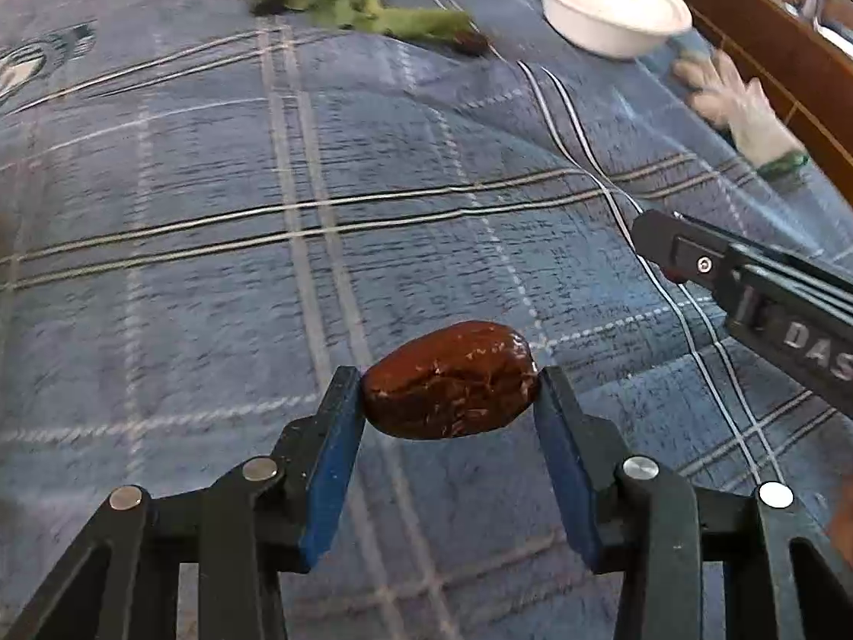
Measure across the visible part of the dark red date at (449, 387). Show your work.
Physical size ≈ 2.8 cm
Edge pixels: (432, 332), (464, 436)
Size in pixels = √((464 - 432)² + (436 - 332)²) = 109 px
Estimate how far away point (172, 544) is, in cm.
6.0
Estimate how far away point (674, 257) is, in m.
0.14
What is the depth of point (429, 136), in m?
0.23
